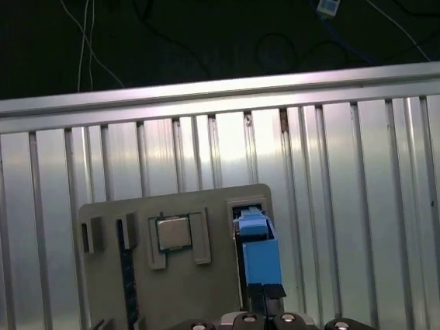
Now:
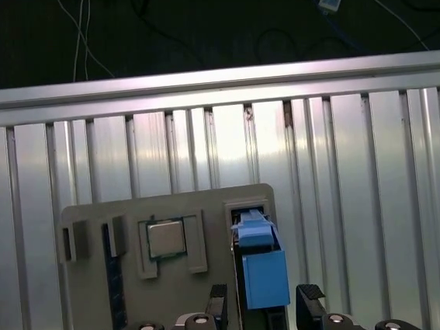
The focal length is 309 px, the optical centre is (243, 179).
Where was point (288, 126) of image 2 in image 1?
[284, 132]
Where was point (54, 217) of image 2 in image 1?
[72, 213]
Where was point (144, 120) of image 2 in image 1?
[154, 126]
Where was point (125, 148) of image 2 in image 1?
[136, 151]
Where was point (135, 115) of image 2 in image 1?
[145, 121]
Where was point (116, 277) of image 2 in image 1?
[128, 268]
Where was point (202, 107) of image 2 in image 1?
[206, 114]
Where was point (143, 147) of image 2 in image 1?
[153, 150]
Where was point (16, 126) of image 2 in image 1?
[38, 131]
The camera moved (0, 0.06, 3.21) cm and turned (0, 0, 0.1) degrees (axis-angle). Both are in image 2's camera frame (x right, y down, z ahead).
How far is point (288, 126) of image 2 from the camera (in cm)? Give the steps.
Same point in image 1: (284, 132)
Lens distortion: small
With the camera's turn undone = (284, 132) rotated by (0, 0, -0.1) degrees = (284, 132)
Disparity in y = 132 - 126 = 6 px, too small to triangulate
Estimated depth: about 31.8 cm
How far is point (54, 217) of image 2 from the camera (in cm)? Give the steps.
Same point in image 1: (72, 213)
Lens distortion: small
With the camera's turn undone = (72, 213) rotated by (0, 0, -0.1) degrees = (72, 213)
Disparity in x = 72 - 54 = 18 px
Pixels from centre = 72 - 243 = -171 px
Depth = (focal length * move right - pixels from centre * move ahead) / disparity = (309 * 0 - (-171) * 3.21) / 18 = (0 - (-548.91)) / 18 = 548.91 / 18 = 30.5 cm
